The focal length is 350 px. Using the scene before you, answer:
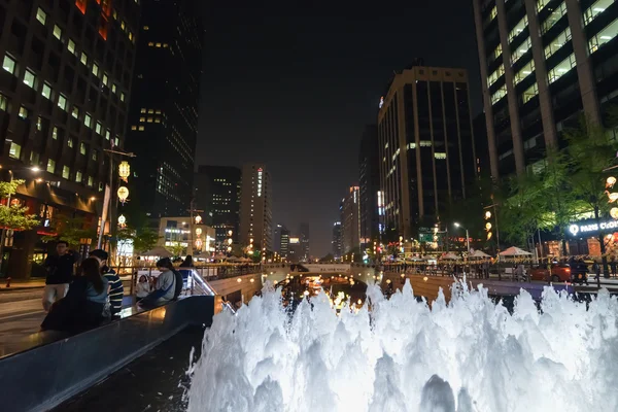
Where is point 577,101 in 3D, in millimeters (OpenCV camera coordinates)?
(28748, -11201, 37000)

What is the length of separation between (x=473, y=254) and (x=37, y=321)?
34.8 m

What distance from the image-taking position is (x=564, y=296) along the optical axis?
16.3 m

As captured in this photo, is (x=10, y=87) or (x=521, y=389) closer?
(x=521, y=389)

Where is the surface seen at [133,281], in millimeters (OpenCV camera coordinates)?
(-6877, 2965, 13523)

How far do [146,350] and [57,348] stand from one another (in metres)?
3.64

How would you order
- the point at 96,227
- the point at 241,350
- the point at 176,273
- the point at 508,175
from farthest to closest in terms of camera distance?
the point at 508,175
the point at 96,227
the point at 176,273
the point at 241,350

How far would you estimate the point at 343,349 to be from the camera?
22.9 ft

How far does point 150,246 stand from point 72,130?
58.7ft

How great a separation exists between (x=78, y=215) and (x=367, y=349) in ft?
132

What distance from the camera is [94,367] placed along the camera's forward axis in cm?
575

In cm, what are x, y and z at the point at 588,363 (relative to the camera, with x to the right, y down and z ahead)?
(519, 292, 641)

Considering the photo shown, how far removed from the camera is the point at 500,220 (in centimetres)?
3681

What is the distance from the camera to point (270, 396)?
4324 millimetres

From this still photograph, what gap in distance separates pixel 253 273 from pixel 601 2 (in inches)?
1900

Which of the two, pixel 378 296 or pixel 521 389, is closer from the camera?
pixel 521 389

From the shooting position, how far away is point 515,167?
154 ft

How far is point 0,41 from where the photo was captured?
1077 inches

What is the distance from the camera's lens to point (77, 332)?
5.27 m

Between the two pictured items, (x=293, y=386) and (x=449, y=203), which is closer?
(x=293, y=386)

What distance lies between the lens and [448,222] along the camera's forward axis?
57.7 metres

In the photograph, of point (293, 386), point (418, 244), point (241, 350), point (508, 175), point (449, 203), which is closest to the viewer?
point (293, 386)

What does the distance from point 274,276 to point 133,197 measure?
2741 cm
